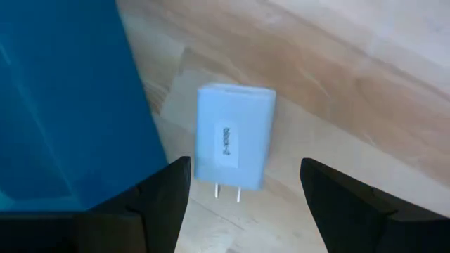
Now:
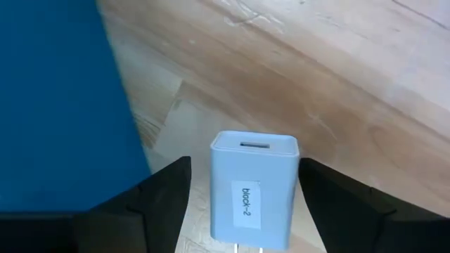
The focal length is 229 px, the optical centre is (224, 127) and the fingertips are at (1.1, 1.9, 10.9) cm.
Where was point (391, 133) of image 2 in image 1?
[375, 84]
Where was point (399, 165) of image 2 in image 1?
[384, 113]
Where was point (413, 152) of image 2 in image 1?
[396, 100]
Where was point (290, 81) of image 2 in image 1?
[282, 41]
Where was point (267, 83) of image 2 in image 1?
[263, 45]
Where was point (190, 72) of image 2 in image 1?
[191, 38]
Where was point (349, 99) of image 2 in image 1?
[336, 55]
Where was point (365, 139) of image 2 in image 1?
[353, 91]
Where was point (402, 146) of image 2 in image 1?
[386, 95]
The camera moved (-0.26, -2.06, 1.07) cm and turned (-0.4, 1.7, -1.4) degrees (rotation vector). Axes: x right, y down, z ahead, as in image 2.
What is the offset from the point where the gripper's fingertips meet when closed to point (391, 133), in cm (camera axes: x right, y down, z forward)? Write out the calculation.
Same point in image 1: (375, 84)
Lens distortion: small
With the camera's turn undone = (375, 84) rotated by (0.4, -1.7, 1.4) degrees = (367, 87)
Disparity in y = 87 - 133 = -46 px
Pixels from centre = 87 - 127 = -40 px
Depth = (focal length * move down - pixels from centre * move ahead) / disparity = (229 * (-2.06) - (-40) * 1.07) / (-46) = (-471.74 - (-42.8)) / (-46) = -428.94 / (-46) = 9.3 cm
Right of the camera = (x - centre x) * depth / focal length = (391 - 224) * 9.3 / 229 = 6.8 cm
Down from the camera = (y - centre y) * depth / focal length = (133 - 127) * 9.3 / 229 = 0.2 cm
From the fingertips = (right, down, depth) - fingertips = (6.8, 0.2, 9.3) - (1.1, 1.9, 10.9) = (5.7, -1.7, -1.6) cm
Is that point where the fingertips would close? no
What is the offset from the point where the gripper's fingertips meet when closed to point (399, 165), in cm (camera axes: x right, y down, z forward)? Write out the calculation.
Same point in image 1: (384, 113)
Lens distortion: small
With the camera's turn undone = (384, 113) rotated by (0.4, -1.7, 1.4) degrees = (374, 115)
Disparity in y = 115 - 165 = -50 px
Pixels from centre = 115 - 127 = -12 px
Depth = (focal length * move down - pixels from centre * move ahead) / disparity = (229 * (-2.06) - (-12) * 1.07) / (-50) = (-471.74 - (-12.84)) / (-50) = -458.9 / (-50) = 9.2 cm
Right of the camera = (x - centre x) * depth / focal length = (399 - 224) * 9.2 / 229 = 7.0 cm
Down from the camera = (y - centre y) * depth / focal length = (165 - 127) * 9.2 / 229 = 1.5 cm
From the fingertips = (right, down, depth) - fingertips = (7.0, 1.5, 9.2) - (1.1, 1.9, 10.9) = (5.9, -0.4, -1.7) cm
Is that point where the fingertips would close? no
